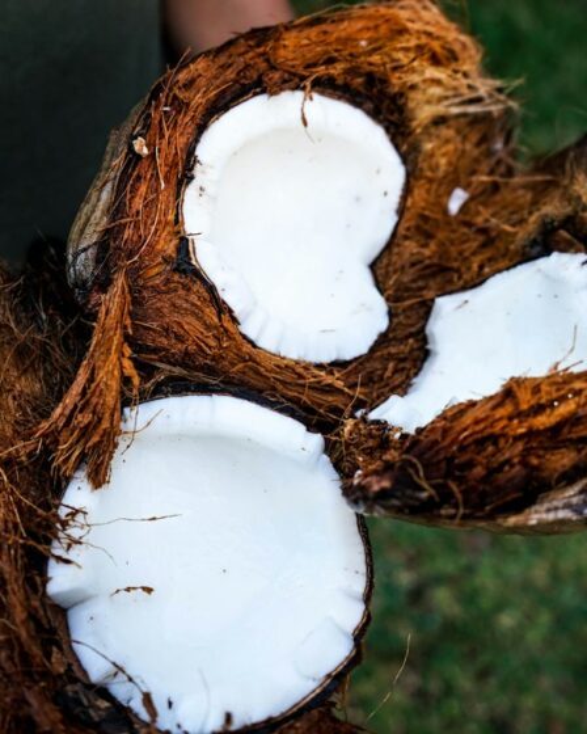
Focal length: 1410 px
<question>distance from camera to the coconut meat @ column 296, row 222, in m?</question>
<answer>0.53 m.</answer>
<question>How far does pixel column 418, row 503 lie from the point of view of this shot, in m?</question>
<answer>0.45 m.</answer>
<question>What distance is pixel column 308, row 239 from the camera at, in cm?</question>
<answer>53 cm.</answer>
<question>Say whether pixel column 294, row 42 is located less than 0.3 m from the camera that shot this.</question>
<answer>Nope.</answer>
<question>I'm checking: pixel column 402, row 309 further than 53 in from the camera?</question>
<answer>Nope.</answer>
